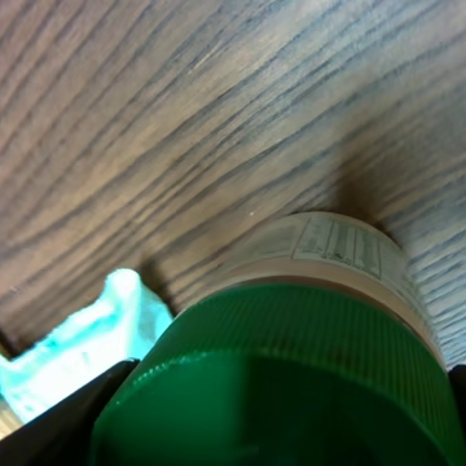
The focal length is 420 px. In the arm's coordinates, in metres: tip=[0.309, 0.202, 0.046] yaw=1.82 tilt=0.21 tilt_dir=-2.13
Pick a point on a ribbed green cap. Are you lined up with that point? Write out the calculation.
Ribbed green cap: pixel (284, 377)
Spot straight below the gripper: (319, 290)
Gap right in the picture ~ 0.004 m
Gap up in the picture ~ 0.023 m, after correcting for the viewing angle (in raw pixels, the point is below the landing spot)
Picture right, in the arm's axes = (cos(yaw), sin(yaw)) = (cos(1.82), sin(1.82)) = (-0.247, 0.969)
Picture up, in the arm's axes = (-sin(yaw), cos(yaw)) = (-0.969, -0.247)
Move = gap right * picture right + gap up * picture up = 0.004 * (-0.247, 0.969) + 0.023 * (-0.969, -0.247) = (-0.023, -0.002) m
Target = tip + move = (0.309, 0.202) + (-0.023, -0.002) = (0.286, 0.200) m
Distance to move = sqrt((-0.023)**2 + (-0.002)**2) = 0.023 m
Lined up (within 0.02 m)? 0.023 >= 0.02, so no
